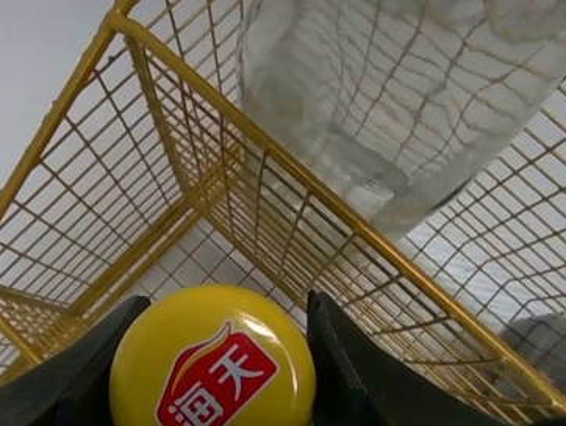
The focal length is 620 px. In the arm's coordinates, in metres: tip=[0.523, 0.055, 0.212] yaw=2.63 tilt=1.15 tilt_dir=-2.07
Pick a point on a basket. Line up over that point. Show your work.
Basket: pixel (508, 249)
Where the gripper would land: (231, 309)
Gap right in the image ~ 0.138 m
Gap up in the image ~ 0.057 m
Image right, in the arm's axes = (cos(yaw), sin(yaw)) = (cos(2.63), sin(2.63)) = (-0.872, 0.490)
Image up, in the arm's axes = (-sin(yaw), cos(yaw)) = (-0.490, -0.872)
Move = gap right * image right + gap up * image up = 0.138 * (-0.872, 0.490) + 0.057 * (-0.490, -0.872) = (-0.148, 0.018) m
Target = tip + move = (0.523, 0.055) + (-0.148, 0.018) = (0.375, 0.073) m
Length of the move = sqrt((-0.148)**2 + 0.018**2) = 0.149 m
Lined up before the move (within 0.02 m)? 0.149 >= 0.02, so no
